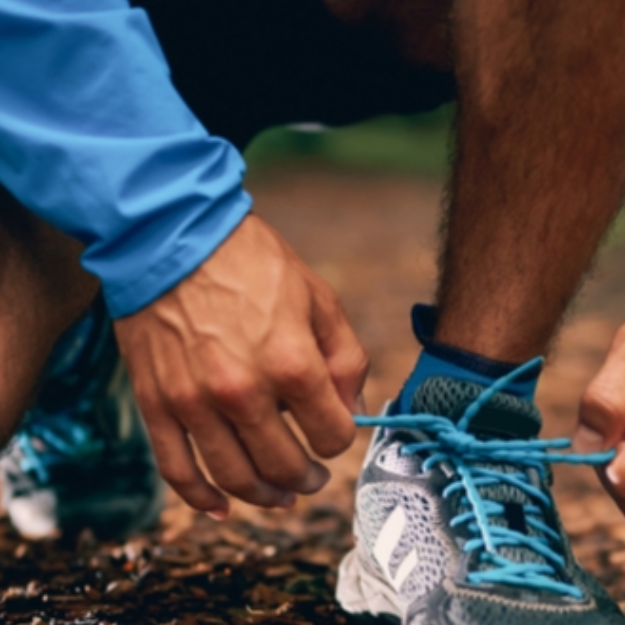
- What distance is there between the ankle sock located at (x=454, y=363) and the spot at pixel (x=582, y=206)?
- Roughly 9.7 centimetres.
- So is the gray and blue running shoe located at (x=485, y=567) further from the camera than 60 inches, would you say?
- no
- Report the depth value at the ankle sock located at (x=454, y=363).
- 71.3 centimetres from the camera.
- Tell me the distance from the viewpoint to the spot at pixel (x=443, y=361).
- That's 71.6 centimetres.
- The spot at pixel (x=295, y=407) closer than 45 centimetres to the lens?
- no
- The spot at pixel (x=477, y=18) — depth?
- Roughly 69.1 centimetres from the viewpoint.
